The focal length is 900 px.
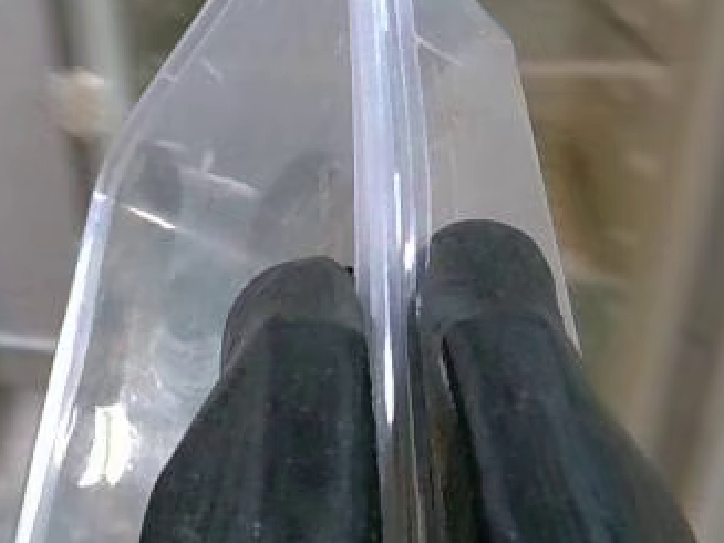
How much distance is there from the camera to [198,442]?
6.6 cm

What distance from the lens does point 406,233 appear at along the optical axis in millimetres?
94

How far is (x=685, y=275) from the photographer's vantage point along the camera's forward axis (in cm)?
54.6

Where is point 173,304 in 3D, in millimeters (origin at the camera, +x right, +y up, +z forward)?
(-42, -7, 200)

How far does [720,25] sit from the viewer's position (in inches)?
19.01

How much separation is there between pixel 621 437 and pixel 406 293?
29 mm

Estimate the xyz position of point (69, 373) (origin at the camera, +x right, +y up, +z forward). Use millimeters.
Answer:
(-65, -23, 197)

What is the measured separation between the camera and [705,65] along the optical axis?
504 mm

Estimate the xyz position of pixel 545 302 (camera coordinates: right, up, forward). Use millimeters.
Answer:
(16, -3, 81)

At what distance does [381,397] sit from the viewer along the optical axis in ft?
0.267

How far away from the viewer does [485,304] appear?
0.078 m

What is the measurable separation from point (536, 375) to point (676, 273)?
1.672ft

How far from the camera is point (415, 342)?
0.084 meters

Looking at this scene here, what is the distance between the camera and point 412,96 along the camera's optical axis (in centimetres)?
10.6
